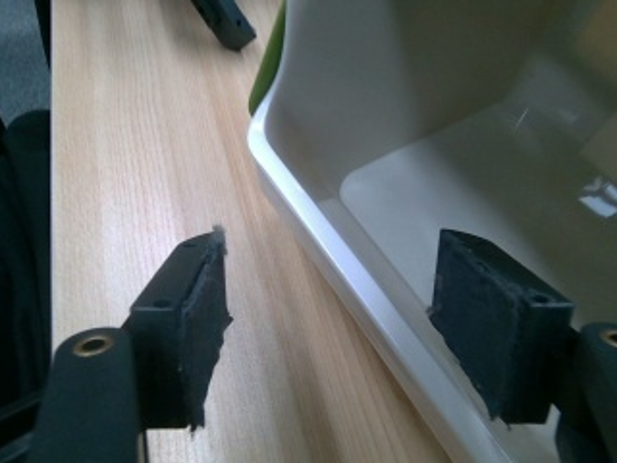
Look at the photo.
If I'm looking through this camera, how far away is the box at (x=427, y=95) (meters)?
0.191

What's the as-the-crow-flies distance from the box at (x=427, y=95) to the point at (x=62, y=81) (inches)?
8.1

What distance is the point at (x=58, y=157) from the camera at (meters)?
0.211

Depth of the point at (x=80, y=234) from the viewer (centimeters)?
19.0

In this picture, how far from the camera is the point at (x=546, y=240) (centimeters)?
19.3

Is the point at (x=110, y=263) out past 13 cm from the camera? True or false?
True.

